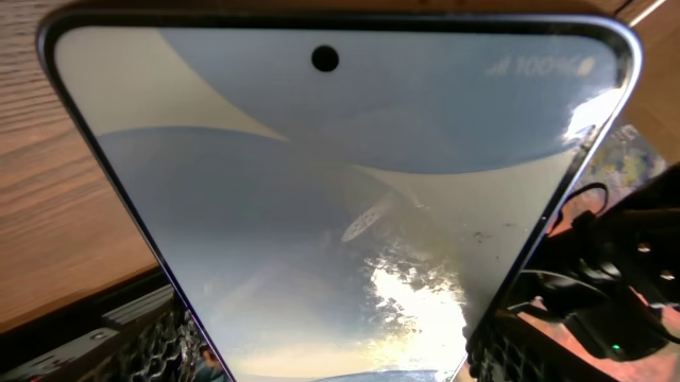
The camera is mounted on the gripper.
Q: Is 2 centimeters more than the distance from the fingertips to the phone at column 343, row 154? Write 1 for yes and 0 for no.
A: 0
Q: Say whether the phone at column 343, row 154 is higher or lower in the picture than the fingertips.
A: higher
